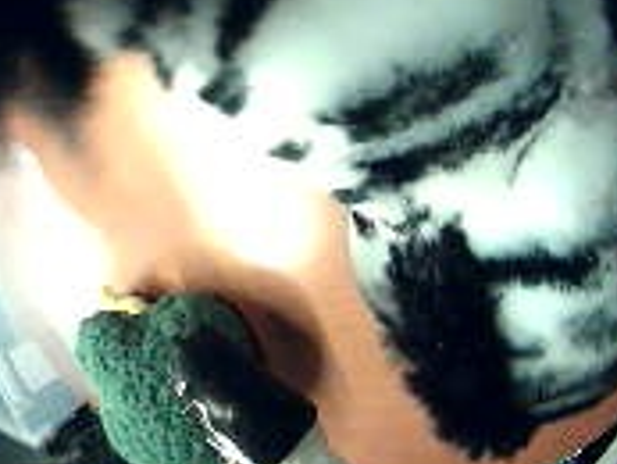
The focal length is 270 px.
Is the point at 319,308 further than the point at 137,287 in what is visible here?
No

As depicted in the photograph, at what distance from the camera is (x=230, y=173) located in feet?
0.41

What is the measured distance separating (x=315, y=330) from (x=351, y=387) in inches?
1.70

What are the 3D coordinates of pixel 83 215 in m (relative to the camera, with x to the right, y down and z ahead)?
(-0.202, -0.009, 0.189)

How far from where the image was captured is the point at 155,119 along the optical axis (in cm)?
12.8

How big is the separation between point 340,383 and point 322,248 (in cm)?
8.4

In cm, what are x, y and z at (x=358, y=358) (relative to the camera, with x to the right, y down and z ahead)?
(2.9, 6.5, 14.0)

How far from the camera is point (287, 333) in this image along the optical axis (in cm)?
15.0

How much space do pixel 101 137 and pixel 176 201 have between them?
0.09m

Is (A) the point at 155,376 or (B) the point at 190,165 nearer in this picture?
(A) the point at 155,376

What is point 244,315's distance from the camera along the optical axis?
15.6 cm

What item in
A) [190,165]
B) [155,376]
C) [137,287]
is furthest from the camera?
[137,287]

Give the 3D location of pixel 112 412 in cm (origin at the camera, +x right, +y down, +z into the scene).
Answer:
(-8.5, 9.4, 9.5)

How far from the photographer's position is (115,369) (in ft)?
0.33

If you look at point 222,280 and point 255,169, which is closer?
point 255,169

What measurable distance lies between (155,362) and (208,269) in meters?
0.06

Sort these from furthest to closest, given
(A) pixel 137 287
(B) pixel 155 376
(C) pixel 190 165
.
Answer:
(A) pixel 137 287
(C) pixel 190 165
(B) pixel 155 376

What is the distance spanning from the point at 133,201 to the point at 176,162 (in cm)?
5.5

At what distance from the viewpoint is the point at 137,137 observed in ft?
0.45

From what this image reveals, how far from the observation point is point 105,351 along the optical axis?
10.3 centimetres

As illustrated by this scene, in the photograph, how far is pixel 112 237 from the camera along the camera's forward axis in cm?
18.2

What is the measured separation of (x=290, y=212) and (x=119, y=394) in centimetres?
11.8

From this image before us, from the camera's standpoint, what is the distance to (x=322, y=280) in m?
0.13
